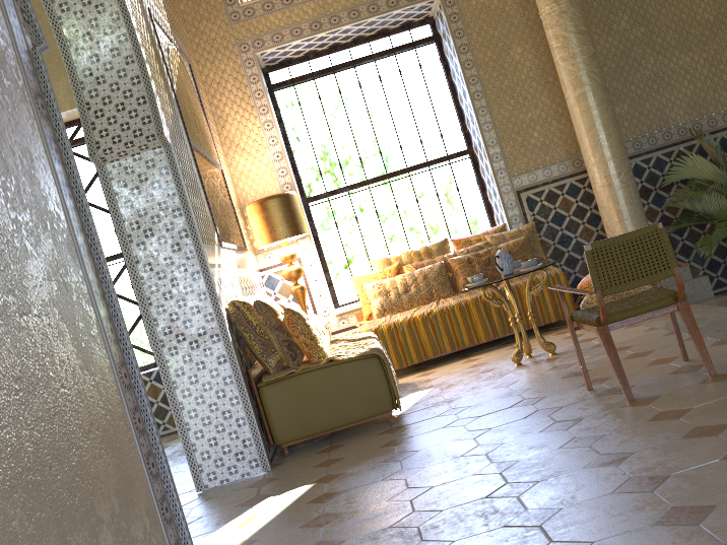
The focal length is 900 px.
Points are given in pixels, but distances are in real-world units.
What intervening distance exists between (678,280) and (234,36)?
8.41 meters

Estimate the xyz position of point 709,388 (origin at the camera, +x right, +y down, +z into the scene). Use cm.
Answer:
(244, 82, 638)

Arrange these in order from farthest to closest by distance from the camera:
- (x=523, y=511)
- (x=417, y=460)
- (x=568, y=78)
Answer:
(x=568, y=78) > (x=417, y=460) > (x=523, y=511)

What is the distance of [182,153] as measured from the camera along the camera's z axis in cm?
886

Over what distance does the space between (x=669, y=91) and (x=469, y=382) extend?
20.1ft

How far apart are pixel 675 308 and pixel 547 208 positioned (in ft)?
21.0

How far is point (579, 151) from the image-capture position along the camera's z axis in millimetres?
13195

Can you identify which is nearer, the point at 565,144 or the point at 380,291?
the point at 380,291

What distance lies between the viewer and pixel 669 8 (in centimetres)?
1321

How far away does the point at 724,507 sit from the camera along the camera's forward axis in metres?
4.11

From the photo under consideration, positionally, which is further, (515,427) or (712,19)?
(712,19)

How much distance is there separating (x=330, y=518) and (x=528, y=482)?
4.49 ft

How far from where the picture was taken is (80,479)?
3485 millimetres

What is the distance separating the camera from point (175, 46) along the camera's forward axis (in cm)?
1104

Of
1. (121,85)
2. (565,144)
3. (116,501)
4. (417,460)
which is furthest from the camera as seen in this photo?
(565,144)

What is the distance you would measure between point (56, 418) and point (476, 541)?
2.30 meters

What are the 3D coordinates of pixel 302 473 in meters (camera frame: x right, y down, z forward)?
(-0.52, 1.71, 7.62)

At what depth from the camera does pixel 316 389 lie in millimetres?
8503

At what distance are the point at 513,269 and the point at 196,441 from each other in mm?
3992

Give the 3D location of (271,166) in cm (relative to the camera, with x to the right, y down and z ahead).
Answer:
(-134, -154, 1312)

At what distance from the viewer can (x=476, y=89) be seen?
1316 centimetres

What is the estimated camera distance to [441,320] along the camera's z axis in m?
11.8

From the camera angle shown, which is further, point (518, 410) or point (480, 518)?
point (518, 410)
